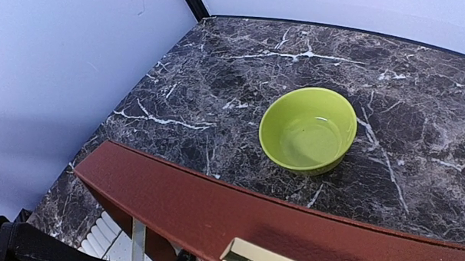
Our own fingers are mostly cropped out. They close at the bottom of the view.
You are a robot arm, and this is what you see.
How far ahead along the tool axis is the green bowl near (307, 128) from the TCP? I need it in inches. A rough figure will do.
about 9 inches

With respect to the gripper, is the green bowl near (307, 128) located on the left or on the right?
right

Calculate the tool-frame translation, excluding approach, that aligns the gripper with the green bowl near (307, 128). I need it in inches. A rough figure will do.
4 inches to the right and 2 inches down

